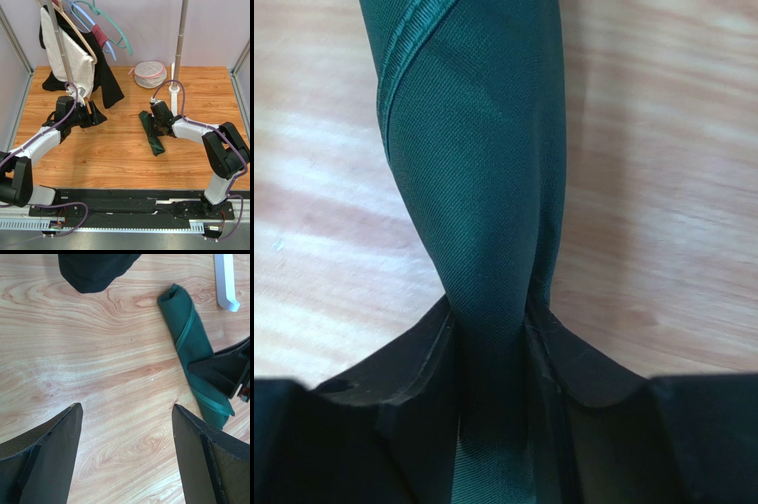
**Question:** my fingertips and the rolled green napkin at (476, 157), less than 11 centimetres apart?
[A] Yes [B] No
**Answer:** [A] Yes

